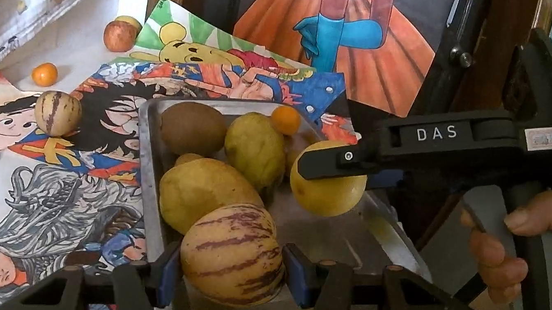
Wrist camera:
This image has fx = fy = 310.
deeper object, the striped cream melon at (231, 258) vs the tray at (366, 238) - the tray
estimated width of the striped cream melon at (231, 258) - 4.3 cm
